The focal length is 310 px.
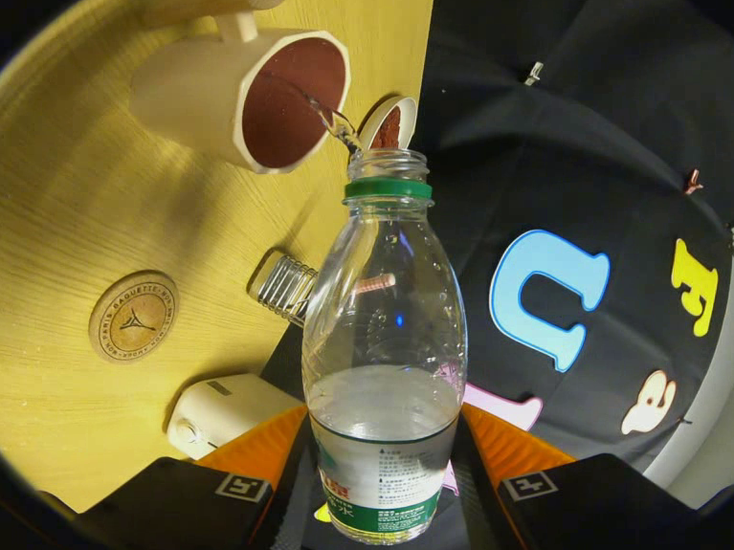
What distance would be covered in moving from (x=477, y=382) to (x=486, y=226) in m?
0.39

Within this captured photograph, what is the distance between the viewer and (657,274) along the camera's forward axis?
609 mm

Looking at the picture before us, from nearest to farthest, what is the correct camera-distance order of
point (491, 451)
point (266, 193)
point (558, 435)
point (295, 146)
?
point (491, 451), point (295, 146), point (266, 193), point (558, 435)

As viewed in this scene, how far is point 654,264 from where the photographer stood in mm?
615

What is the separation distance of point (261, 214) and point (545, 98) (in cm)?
93.9

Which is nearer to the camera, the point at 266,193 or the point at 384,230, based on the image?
the point at 384,230

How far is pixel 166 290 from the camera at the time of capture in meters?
0.22

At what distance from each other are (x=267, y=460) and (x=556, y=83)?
3.636 ft

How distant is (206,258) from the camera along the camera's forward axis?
0.831 ft

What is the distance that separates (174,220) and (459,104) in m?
0.86

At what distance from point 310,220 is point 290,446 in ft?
1.18

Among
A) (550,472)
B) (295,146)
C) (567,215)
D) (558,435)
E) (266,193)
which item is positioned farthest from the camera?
(567,215)

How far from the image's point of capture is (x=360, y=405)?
9.6 centimetres

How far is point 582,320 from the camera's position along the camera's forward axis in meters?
0.60

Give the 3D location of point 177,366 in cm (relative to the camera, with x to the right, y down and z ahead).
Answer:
(-19.6, 10.7, 26.6)

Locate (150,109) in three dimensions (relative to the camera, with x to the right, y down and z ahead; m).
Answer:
(-0.094, -0.079, 0.090)

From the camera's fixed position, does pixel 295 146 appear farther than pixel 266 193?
No

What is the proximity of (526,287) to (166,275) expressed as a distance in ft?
2.14

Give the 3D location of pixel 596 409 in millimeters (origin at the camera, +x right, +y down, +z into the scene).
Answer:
(561, 389, 551)

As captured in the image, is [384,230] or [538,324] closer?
[384,230]

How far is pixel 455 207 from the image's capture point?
0.68 metres

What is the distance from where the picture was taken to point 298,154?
0.13 metres

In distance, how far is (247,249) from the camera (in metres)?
0.31
